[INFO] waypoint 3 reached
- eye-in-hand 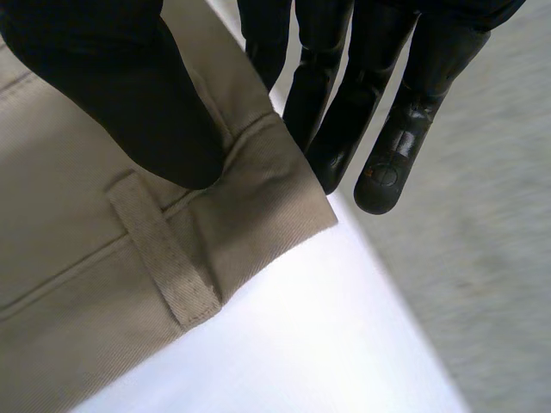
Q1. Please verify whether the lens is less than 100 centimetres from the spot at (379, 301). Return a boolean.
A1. true

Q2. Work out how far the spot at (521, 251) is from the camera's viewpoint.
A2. around 50.2 centimetres

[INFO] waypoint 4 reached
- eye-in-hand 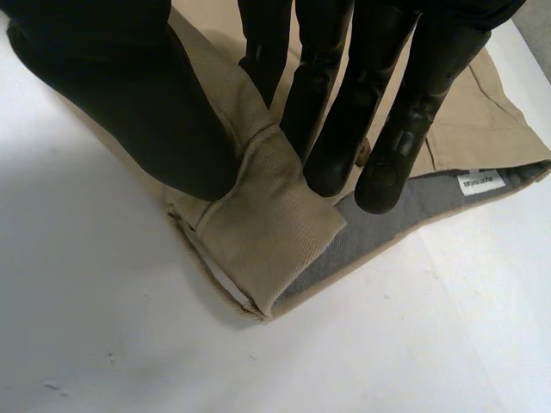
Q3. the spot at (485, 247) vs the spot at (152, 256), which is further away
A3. the spot at (485, 247)

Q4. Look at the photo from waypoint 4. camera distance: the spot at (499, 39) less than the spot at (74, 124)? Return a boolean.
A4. false

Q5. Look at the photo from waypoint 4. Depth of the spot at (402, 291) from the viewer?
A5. around 19.3 centimetres

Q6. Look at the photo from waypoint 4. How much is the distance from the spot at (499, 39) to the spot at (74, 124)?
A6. around 62.9 centimetres

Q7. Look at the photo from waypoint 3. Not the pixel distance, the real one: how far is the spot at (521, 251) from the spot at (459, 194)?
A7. around 12.0 centimetres

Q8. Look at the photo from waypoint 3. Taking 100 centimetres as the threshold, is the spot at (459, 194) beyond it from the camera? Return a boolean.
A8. false

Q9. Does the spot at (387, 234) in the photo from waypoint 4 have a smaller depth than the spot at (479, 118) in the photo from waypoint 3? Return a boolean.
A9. true

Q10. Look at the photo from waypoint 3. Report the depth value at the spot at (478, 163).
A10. around 51.3 centimetres

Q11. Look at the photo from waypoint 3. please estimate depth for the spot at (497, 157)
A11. around 50.0 centimetres

